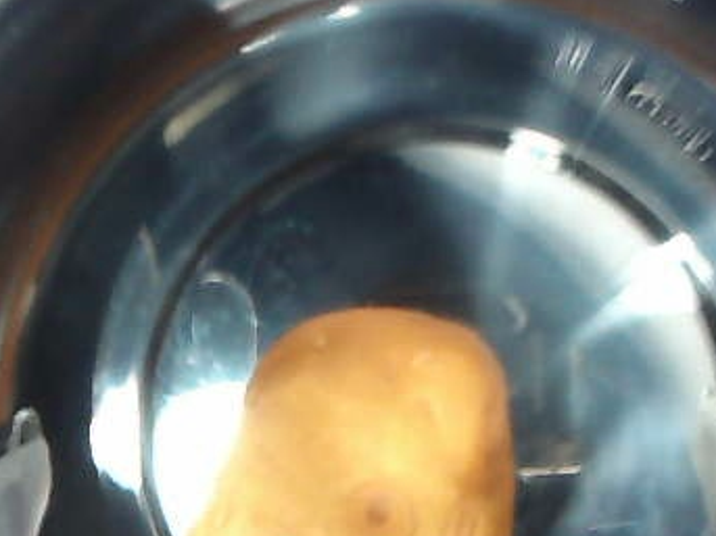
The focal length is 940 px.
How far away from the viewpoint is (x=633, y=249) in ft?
0.74

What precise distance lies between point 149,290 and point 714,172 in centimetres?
13.1

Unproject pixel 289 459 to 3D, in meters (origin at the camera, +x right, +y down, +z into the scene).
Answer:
(-0.011, 0.030, 0.149)

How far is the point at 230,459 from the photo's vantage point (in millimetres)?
161

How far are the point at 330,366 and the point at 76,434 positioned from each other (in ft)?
0.28

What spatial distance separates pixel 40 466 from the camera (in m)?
0.13

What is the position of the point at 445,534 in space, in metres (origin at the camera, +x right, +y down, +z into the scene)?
(0.013, 0.041, 0.144)

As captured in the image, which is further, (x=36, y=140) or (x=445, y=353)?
(x=36, y=140)

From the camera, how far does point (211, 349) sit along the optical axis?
0.23m

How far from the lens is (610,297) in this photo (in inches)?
8.89

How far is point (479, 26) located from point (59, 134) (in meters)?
0.09

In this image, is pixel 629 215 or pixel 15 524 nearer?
pixel 15 524

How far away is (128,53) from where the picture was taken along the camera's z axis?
183 mm

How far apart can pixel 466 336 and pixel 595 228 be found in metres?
0.08

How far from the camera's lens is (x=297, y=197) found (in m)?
0.23

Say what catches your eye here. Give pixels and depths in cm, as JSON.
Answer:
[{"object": "potato", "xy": [353, 534], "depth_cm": 14.4}]

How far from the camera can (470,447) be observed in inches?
5.77
